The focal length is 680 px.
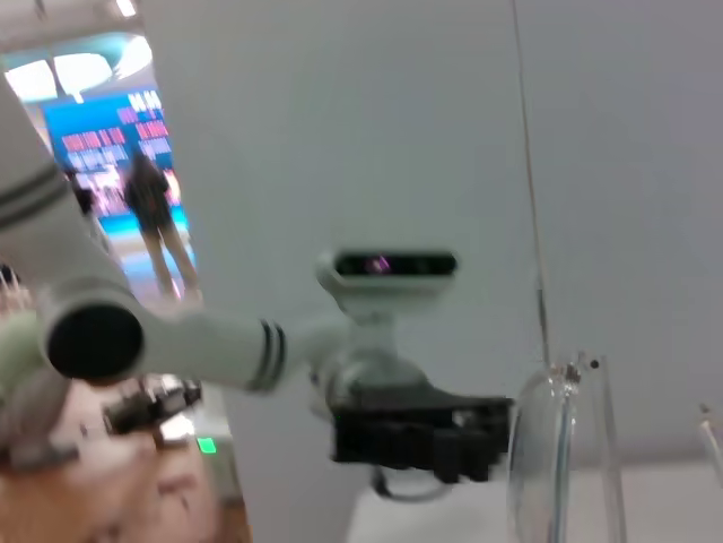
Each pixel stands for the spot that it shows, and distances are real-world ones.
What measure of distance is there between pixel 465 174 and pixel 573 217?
0.12m

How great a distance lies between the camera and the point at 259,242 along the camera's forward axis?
75.4 centimetres

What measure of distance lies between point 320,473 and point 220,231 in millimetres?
308

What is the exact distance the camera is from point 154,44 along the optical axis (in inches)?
28.31

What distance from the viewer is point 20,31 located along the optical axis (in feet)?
13.74

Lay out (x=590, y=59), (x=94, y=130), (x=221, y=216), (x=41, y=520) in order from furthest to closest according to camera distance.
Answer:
(x=94, y=130)
(x=41, y=520)
(x=221, y=216)
(x=590, y=59)

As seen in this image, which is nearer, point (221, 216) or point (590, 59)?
point (590, 59)

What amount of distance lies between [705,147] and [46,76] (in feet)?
14.33

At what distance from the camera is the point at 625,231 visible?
0.69m

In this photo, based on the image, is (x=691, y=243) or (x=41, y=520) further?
(x=41, y=520)

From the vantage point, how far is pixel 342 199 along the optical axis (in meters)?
0.73

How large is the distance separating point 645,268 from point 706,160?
119mm

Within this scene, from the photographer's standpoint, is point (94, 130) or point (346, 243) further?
point (94, 130)

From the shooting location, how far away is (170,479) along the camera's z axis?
2448 mm

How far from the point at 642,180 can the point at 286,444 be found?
0.49 m

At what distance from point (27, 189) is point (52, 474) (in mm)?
2610

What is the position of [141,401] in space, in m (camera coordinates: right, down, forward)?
(-0.984, 0.549, 2.985)

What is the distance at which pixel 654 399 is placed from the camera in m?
0.74

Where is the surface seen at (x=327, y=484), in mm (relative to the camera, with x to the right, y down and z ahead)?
(-50, 250, 815)

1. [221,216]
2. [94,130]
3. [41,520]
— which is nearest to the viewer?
[221,216]

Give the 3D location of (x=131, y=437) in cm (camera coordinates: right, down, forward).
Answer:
(-100.4, 68.9, 291.9)

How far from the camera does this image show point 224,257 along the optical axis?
76.4 centimetres

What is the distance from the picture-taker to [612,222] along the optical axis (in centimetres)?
69.3
